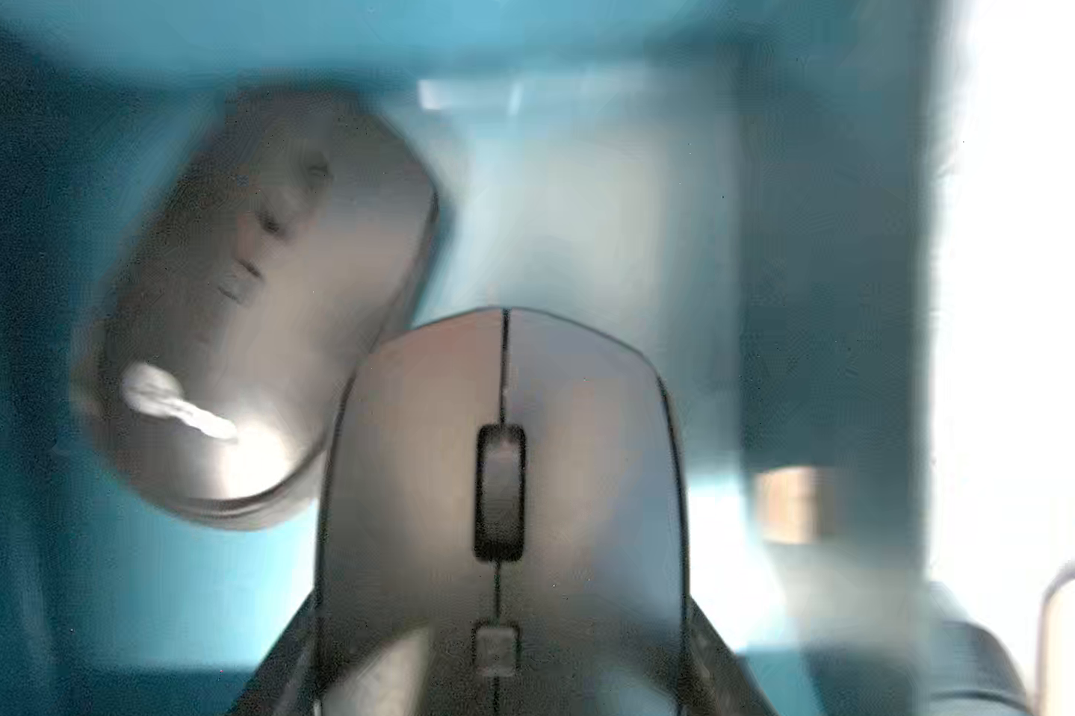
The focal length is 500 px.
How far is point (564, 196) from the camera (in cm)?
12.5
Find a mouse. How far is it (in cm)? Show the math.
Location: (500, 654)
Edges: (317, 552), (686, 552)
Apparent span = 686 - 317 = 369 px
True span ≈ 5.2 cm
Depth = focal length · true span / apparent span = 500 · 5.2 / 369 = 7.0 cm
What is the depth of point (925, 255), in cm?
6.7
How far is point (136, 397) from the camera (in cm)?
10.2
